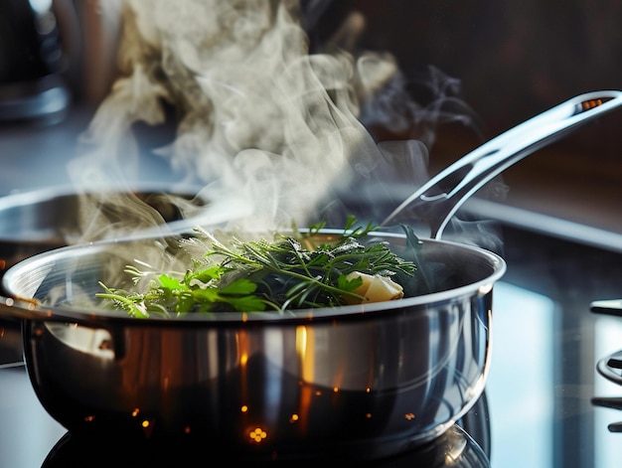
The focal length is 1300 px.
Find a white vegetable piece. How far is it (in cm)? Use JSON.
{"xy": [376, 288], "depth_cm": 61.3}
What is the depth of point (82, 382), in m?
0.57
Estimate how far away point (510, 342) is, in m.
0.77
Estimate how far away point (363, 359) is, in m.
0.55
